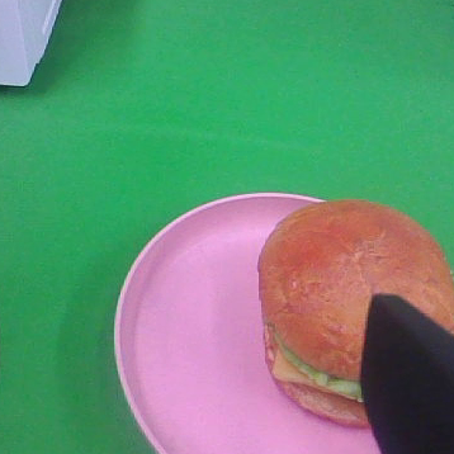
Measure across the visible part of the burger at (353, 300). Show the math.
True size ≈ 11.3 cm
Endpoints: (267, 367), (434, 240)
Size in pixels = sqrt((434 - 267)^2 + (367 - 240)^2) = 210 px
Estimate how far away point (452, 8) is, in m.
0.682
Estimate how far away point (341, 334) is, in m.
0.302
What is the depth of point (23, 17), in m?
0.492
